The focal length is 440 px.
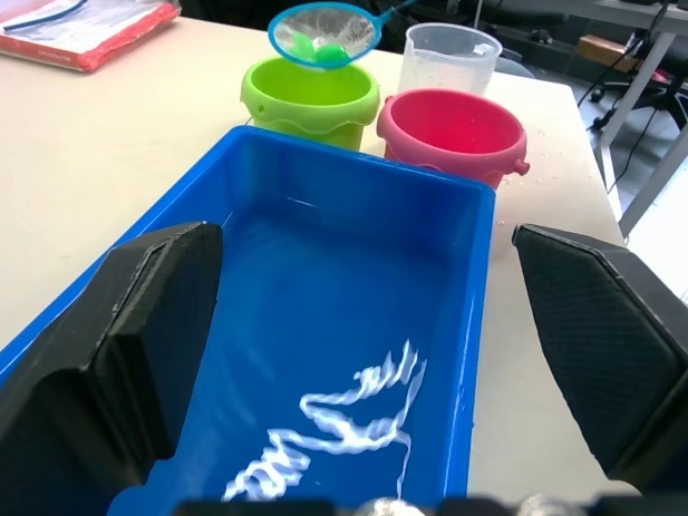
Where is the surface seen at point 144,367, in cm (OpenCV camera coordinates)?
(-2.8, 1.5, 6.0)

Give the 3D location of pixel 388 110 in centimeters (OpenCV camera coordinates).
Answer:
(3.3, -11.1, 33.0)

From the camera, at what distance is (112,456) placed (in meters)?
0.06

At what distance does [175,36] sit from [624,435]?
720mm

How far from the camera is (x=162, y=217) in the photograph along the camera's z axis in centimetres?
23.3

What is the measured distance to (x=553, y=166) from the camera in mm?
471

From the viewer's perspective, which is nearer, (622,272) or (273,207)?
(622,272)

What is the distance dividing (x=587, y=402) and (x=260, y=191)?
0.29 meters

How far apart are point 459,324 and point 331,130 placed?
0.627 ft

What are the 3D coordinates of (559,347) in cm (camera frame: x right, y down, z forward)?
(4.1, 1.7, 8.3)

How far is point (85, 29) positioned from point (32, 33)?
0.194 ft

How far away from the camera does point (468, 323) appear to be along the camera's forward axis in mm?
185

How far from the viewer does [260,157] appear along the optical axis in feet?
1.04

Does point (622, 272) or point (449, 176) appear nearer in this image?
point (622, 272)

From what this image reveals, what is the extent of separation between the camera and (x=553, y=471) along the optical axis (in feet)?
0.62

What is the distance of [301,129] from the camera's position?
12.66 inches

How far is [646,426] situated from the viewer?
6.2cm

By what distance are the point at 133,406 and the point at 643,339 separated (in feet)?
0.24

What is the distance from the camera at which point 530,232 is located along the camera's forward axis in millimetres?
95

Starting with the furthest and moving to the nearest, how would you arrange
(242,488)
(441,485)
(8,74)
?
(8,74)
(242,488)
(441,485)

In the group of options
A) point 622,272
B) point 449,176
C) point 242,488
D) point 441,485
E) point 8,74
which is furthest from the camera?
point 8,74

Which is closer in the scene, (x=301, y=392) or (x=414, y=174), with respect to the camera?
(x=301, y=392)

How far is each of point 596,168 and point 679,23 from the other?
82.9 cm
